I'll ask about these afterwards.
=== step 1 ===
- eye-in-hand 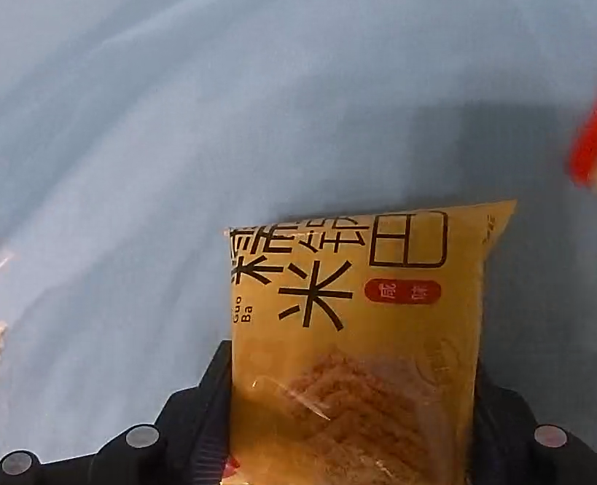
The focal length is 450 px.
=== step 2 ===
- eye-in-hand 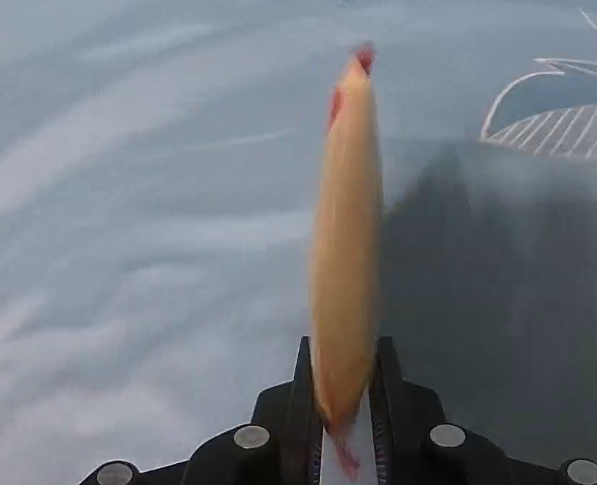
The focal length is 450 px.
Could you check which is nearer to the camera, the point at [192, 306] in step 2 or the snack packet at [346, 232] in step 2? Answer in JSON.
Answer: {"estimate": "snack packet at [346, 232] in step 2"}
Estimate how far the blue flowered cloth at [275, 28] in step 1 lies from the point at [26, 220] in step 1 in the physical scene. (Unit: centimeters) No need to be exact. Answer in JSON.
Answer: {"estimate_cm": 17}
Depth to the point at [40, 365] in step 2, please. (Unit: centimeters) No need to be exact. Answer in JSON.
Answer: {"estimate_cm": 20}
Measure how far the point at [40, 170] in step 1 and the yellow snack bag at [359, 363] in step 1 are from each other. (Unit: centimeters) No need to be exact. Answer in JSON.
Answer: {"estimate_cm": 22}
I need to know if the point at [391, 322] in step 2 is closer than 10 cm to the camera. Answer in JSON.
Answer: {"estimate": false}
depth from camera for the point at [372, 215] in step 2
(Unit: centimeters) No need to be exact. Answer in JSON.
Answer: {"estimate_cm": 10}
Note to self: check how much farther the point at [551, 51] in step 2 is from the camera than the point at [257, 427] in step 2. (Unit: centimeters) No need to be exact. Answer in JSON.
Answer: {"estimate_cm": 13}
